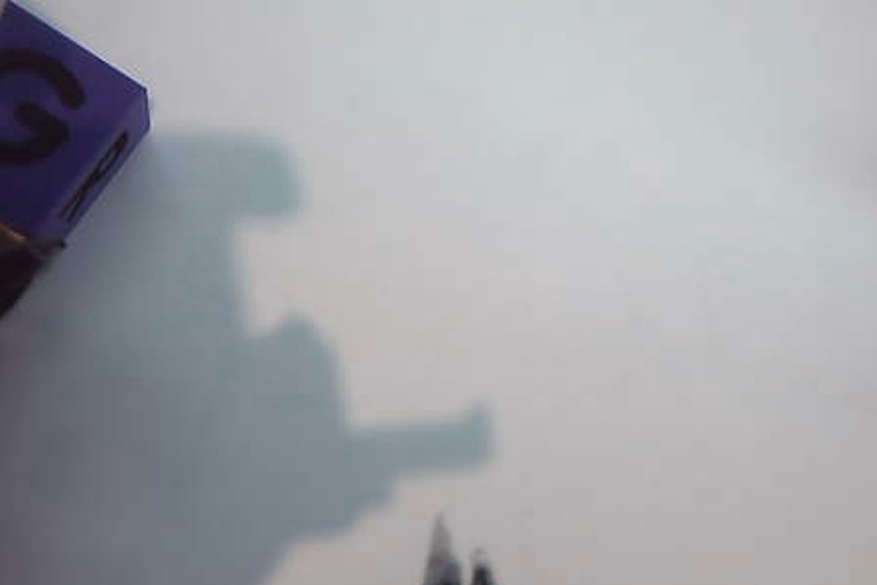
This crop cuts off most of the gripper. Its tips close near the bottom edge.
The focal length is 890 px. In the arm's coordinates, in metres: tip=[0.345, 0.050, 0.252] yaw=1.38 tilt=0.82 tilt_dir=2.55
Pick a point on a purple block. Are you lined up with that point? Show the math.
Purple block: pixel (28, 136)
Going straight down, the gripper lands at: (261, 456)
Error right in the picture ≈ -0.070 m
Error up in the picture ≈ 0.085 m
Picture right, in the arm's axes = (cos(yaw), sin(yaw)) = (cos(1.38), sin(1.38)) = (0.190, 0.982)
Picture up, in the arm's axes = (-sin(yaw), cos(yaw)) = (-0.982, 0.190)
Move = error right × picture right + error up × picture up = -0.070 × (0.190, 0.982) + 0.085 × (-0.982, 0.190) = (-0.097, -0.053) m
Goal = tip + move = (0.345, 0.050) + (-0.097, -0.053) = (0.248, -0.003) m
Distance to move = √((-0.097)² + (-0.053)²) = 0.111 m
Lined up (within 0.02 m)? 0.111 ≥ 0.02, so no
